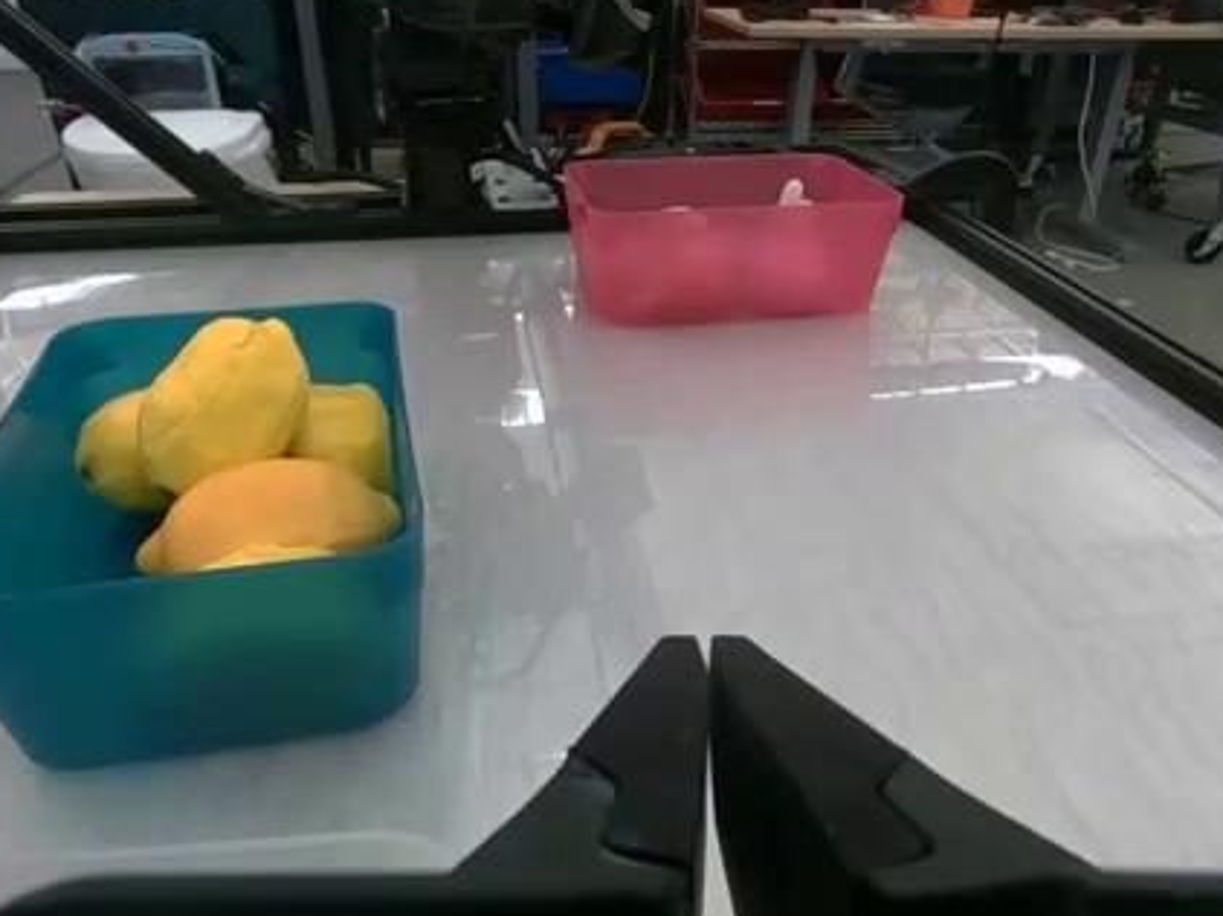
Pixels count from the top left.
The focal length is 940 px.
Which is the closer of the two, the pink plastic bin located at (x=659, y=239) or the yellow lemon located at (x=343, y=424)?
the yellow lemon
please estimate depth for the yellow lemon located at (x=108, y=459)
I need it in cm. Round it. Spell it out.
thirty-three centimetres
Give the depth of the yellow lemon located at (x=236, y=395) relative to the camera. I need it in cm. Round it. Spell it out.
thirty-one centimetres
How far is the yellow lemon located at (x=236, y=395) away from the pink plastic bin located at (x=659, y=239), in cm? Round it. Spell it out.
twenty-seven centimetres
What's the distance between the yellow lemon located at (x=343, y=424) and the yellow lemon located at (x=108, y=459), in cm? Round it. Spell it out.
eight centimetres
